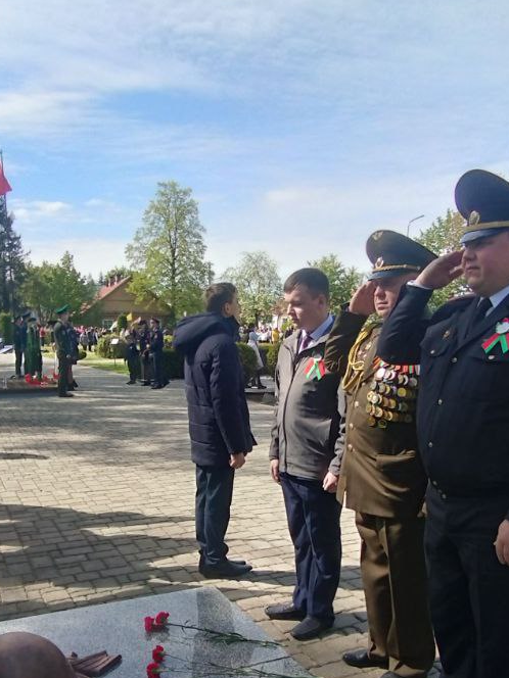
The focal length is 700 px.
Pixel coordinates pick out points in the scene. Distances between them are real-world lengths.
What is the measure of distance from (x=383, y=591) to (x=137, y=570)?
8.67 feet

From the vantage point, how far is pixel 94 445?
1203 centimetres

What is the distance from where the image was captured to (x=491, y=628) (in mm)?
2662

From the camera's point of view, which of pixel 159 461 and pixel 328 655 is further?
pixel 159 461

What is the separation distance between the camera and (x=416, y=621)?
137 inches

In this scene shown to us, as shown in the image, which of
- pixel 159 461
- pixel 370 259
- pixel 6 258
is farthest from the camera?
pixel 6 258

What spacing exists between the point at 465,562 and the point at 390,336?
112 centimetres

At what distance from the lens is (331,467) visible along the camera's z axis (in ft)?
13.2

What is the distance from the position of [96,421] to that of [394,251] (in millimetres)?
12388

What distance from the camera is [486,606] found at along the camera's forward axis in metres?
2.66

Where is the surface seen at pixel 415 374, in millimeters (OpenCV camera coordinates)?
(780, 182, 3420)

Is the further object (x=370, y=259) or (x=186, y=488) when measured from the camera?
(x=186, y=488)

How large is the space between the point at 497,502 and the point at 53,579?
3915 mm

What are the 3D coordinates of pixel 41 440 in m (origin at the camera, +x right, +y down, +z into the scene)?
(-3.84, 1.85, 12.50)

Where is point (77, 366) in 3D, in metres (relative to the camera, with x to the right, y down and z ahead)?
(-9.08, 1.50, 36.15)

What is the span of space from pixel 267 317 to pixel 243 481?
39.6 m

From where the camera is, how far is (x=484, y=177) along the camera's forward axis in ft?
9.27

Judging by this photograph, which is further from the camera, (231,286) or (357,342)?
(231,286)

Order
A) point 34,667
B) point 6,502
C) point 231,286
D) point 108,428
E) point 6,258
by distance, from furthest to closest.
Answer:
point 6,258 > point 108,428 > point 6,502 > point 231,286 > point 34,667

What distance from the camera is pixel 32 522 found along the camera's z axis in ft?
23.2

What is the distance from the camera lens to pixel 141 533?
6.63m

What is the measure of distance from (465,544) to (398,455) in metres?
0.74

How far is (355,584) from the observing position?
5054 mm
